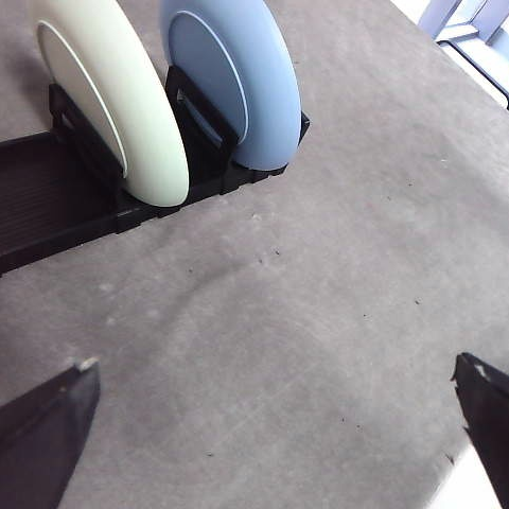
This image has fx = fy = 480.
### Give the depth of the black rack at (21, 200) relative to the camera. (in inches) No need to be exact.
16

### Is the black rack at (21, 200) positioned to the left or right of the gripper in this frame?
left

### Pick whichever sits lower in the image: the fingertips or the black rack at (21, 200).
the fingertips

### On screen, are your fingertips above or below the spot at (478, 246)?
below

